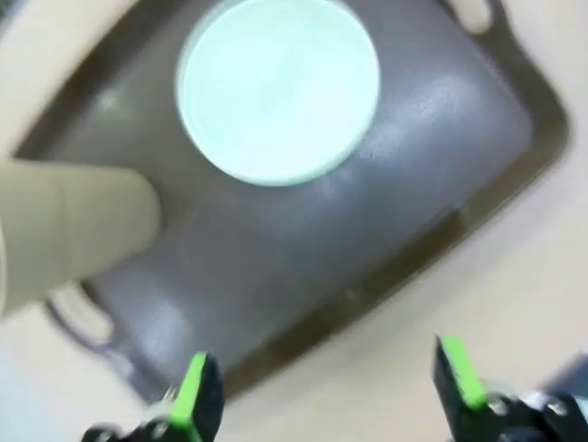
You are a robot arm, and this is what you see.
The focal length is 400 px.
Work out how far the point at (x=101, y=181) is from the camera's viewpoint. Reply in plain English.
The point at (x=101, y=181) has a depth from the camera of 22 cm.

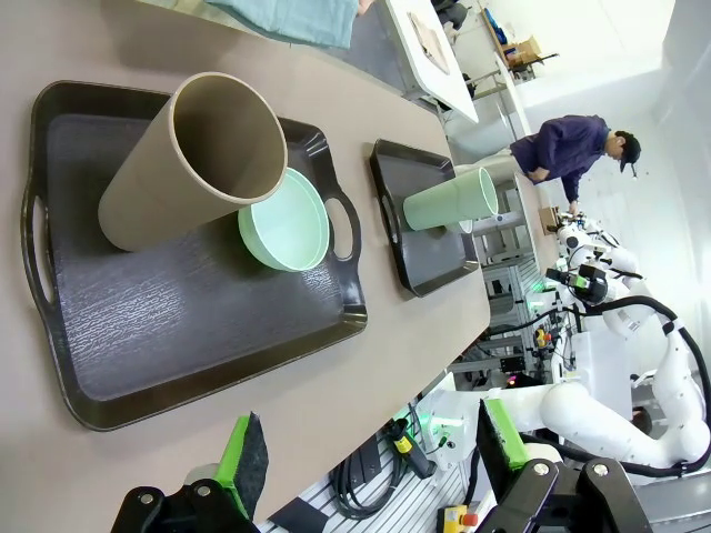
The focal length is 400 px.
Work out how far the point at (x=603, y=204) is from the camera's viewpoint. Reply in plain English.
The point at (x=603, y=204) has a depth from the camera of 403 cm.

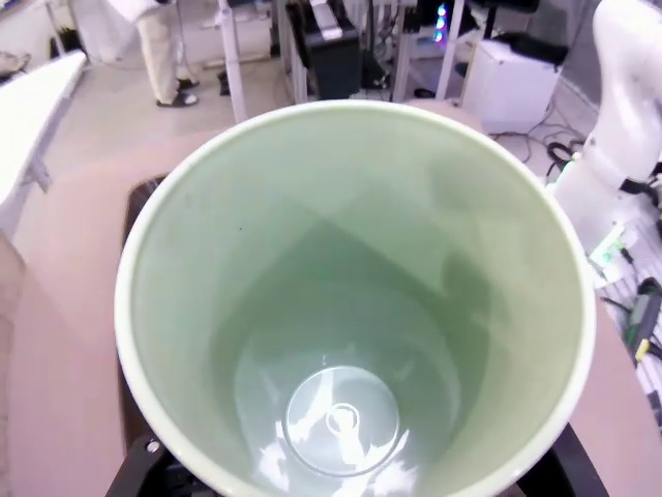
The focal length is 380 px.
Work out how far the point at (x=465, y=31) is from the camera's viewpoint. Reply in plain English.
The point at (x=465, y=31) has a depth from the camera of 211 cm.

